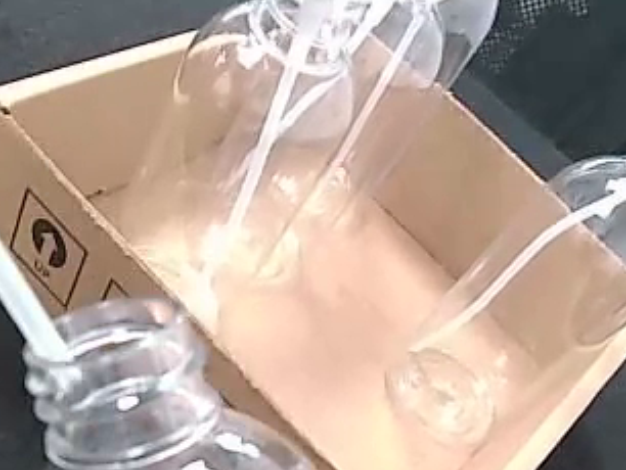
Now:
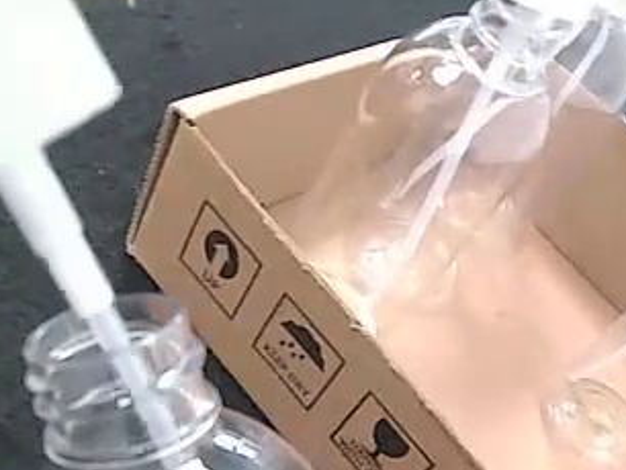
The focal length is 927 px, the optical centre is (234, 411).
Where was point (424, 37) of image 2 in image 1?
[227, 20]
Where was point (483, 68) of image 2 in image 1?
[285, 50]
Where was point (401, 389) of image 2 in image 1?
[227, 369]
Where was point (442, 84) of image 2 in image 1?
[248, 67]
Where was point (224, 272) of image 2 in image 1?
[53, 261]
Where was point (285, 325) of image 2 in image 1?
hidden
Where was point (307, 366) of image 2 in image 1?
hidden
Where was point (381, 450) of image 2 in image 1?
hidden
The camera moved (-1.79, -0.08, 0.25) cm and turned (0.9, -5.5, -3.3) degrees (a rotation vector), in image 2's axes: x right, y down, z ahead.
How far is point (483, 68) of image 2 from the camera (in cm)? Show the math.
Same point in image 1: (285, 50)
Lens distortion: small
Corrected for the turn = (285, 50) rotated by (-0.9, 5.5, 3.3) degrees = (395, 69)
Disparity in x = 395 − 483 = -88 px
Pixels from centre = 395 − 234 = 161 px
Depth = (focal length × move right − pixels from centre × move ahead) ÷ disparity = (927 × (-1.79) − 161 × 0.25) ÷ (-88) = (-1659.33 − 40.25) ÷ (-88) = -1699.58 ÷ (-88) = 19.3 cm
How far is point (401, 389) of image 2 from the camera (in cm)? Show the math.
Same point in image 1: (227, 369)
Lens distortion: small
Corrected for the turn = (227, 369) rotated by (-0.9, 5.5, 3.3) degrees = (318, 386)
Disparity in x = 318 − 401 = -83 px
Pixels from centre = 318 − 234 = 84 px
Depth = (focal length × move right − pixels from centre × move ahead) ÷ disparity = (927 × (-1.79) − 84 × 0.25) ÷ (-83) = (-1659.33 − 21) ÷ (-83) = -1680.33 ÷ (-83) = 20.2 cm
